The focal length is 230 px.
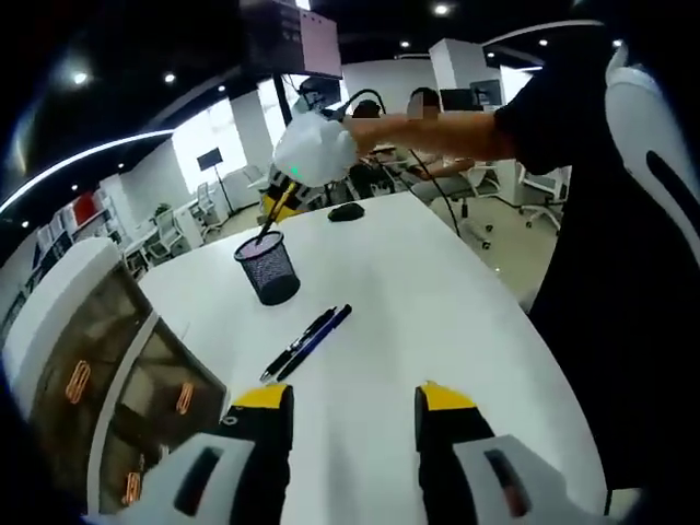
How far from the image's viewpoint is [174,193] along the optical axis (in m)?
3.78

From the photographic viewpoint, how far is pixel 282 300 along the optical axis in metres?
0.37

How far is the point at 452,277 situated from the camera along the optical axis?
0.34m

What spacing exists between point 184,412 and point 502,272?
1.74 meters

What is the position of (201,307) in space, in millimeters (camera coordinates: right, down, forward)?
(-330, 63, 416)

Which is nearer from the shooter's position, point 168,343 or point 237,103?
point 168,343

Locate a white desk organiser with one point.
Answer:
[82, 362]

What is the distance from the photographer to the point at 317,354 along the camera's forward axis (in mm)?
274

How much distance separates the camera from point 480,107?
208.9 centimetres

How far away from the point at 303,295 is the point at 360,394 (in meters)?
0.20

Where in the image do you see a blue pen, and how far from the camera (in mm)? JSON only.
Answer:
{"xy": [316, 340], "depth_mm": 286}

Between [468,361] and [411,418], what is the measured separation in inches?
3.48

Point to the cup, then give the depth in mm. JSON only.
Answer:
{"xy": [267, 268], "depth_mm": 337}

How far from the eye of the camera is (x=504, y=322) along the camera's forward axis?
245 mm

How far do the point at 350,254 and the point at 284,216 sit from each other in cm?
16.4

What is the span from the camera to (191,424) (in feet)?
0.51

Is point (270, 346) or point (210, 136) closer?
point (270, 346)

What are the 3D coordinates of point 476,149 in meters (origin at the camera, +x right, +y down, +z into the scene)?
(0.179, -0.191, 0.267)

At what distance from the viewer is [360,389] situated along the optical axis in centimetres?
22.4

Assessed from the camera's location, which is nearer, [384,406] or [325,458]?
[325,458]
